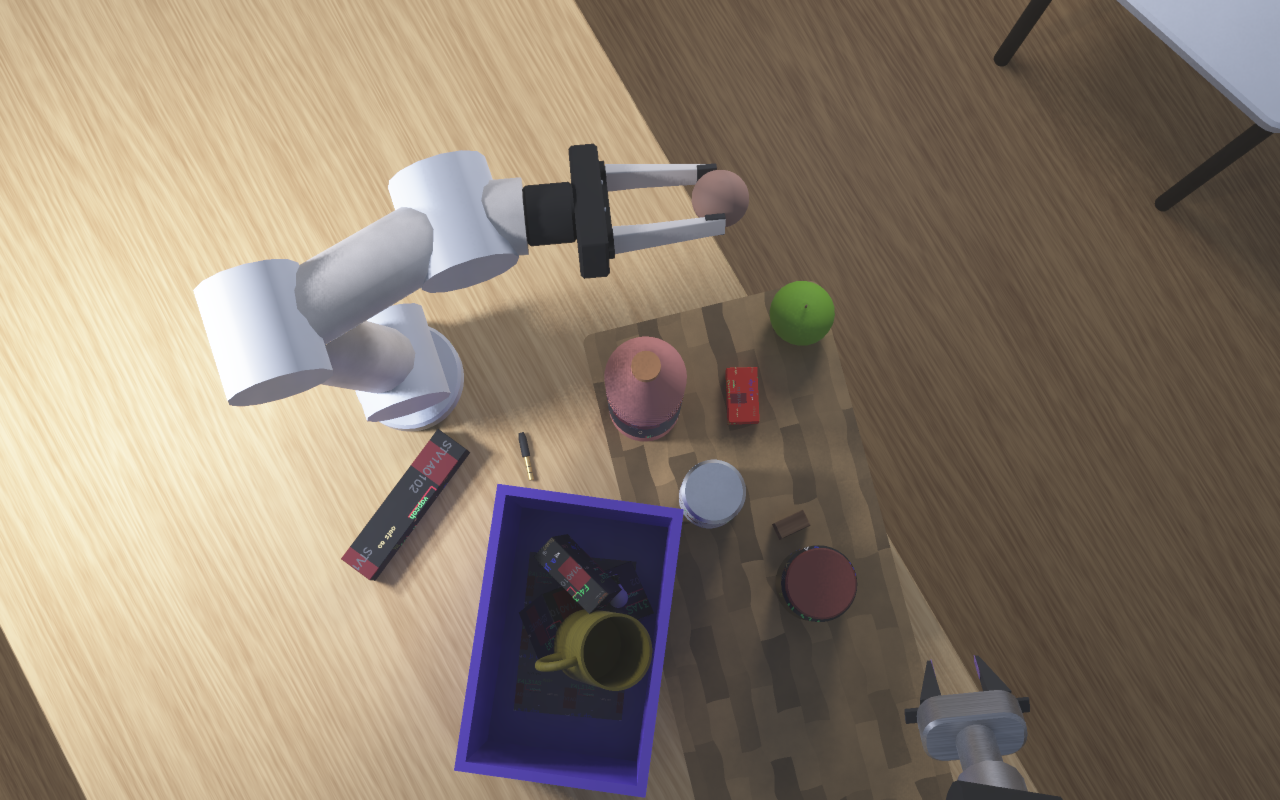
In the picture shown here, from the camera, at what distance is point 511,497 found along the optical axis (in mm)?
1540

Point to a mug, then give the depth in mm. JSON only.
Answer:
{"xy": [604, 650], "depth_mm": 1569}

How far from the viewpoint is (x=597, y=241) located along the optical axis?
1.339 metres

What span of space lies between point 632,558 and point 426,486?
0.859 feet

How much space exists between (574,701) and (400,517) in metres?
0.300

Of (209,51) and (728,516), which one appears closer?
(728,516)

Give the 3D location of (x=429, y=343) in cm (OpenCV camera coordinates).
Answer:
(-23.9, -6.4, 160.8)

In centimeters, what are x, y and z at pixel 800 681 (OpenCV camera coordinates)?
(19.2, 33.7, 169.4)

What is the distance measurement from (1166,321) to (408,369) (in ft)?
4.815

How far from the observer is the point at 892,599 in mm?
1708

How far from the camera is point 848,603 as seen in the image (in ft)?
5.286

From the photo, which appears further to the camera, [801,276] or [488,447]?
[801,276]

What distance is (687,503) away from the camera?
161.3cm

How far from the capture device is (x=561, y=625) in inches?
61.14

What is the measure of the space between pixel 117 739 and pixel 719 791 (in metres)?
0.718

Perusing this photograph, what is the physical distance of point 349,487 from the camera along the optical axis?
172.5 centimetres

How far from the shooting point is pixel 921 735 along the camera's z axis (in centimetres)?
147.1

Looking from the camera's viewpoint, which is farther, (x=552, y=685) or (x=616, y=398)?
(x=552, y=685)
